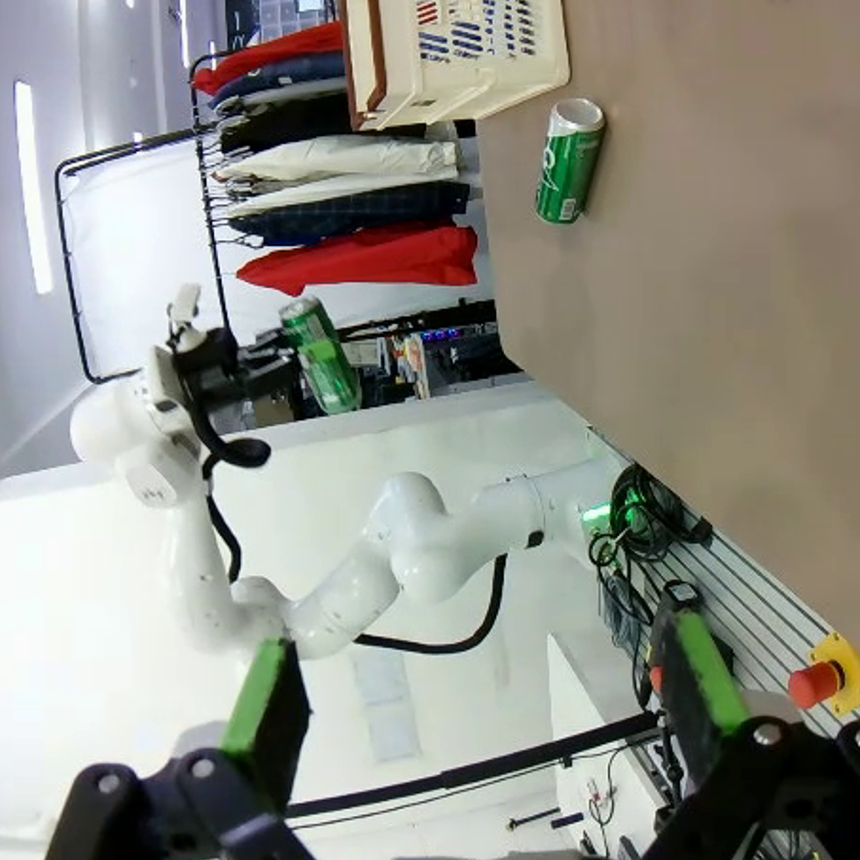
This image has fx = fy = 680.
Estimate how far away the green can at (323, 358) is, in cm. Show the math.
True size ≈ 13.6 cm
Endpoints: (296, 300), (348, 409)
Size in pixels = sqrt((348 - 296)^2 + (409 - 300)^2) = 121 px
Distance = focal length * true size / size in pixels = 680 * 13.6 / 121 = 76.4 cm
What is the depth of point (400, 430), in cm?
214.0
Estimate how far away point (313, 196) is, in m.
1.891
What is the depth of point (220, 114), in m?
1.810
